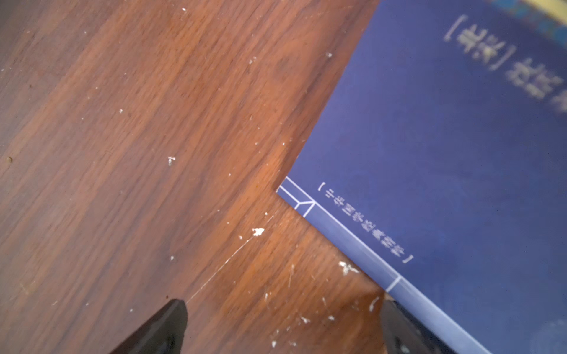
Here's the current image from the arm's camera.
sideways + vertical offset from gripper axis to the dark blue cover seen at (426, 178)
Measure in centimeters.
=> 5.5 cm right, then 5.6 cm up.
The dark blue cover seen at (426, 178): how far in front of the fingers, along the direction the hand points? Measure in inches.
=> 0.3 in.
